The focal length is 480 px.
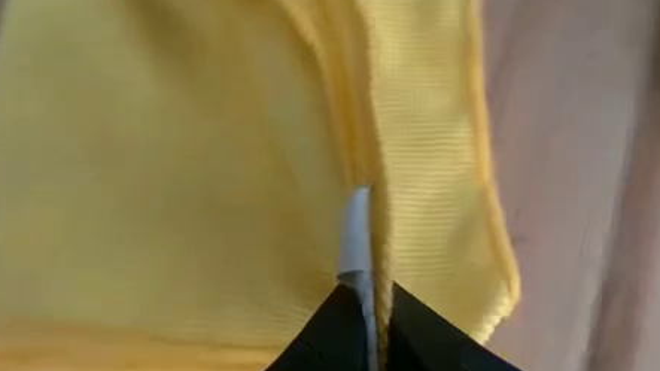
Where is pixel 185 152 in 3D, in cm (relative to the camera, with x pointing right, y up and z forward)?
(-4.3, 1.0, 14.5)

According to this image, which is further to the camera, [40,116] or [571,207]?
[571,207]

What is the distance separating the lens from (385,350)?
0.084 metres

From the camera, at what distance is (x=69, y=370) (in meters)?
0.119

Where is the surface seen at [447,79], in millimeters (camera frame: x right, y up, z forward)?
(40, 36, 168)

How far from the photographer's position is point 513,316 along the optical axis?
0.480 ft

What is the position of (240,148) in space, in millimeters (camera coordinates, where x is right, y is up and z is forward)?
(-27, 11, 147)

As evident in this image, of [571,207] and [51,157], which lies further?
[571,207]

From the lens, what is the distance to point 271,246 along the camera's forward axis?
136mm

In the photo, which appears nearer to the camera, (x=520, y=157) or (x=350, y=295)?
(x=350, y=295)

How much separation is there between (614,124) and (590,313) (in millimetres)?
76

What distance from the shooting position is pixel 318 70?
15.3cm

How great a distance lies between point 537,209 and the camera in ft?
0.536

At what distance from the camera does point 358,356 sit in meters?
0.068

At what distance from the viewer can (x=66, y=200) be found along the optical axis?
0.439 feet

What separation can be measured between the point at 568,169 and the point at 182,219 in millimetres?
132

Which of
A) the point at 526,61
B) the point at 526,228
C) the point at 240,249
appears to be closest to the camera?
the point at 240,249

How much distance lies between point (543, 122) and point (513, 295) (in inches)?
2.71

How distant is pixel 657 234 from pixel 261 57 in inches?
5.84

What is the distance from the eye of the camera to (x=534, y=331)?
5.74 inches

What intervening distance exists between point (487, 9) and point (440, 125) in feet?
0.217

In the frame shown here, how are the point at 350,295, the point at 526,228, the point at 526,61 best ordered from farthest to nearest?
the point at 526,61
the point at 526,228
the point at 350,295

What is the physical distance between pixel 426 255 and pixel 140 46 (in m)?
0.111
